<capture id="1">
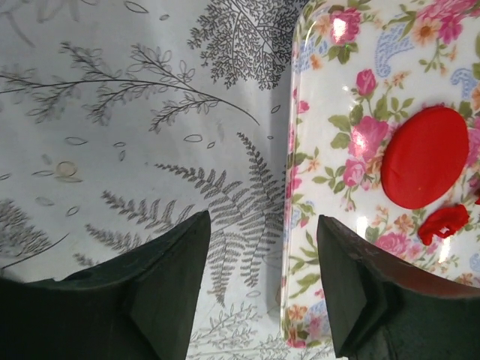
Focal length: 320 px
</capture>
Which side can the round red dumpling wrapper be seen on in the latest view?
right
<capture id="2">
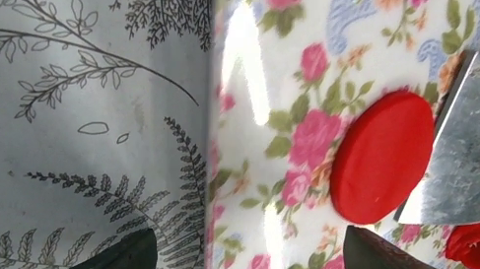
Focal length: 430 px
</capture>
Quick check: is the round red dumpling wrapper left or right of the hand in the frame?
right
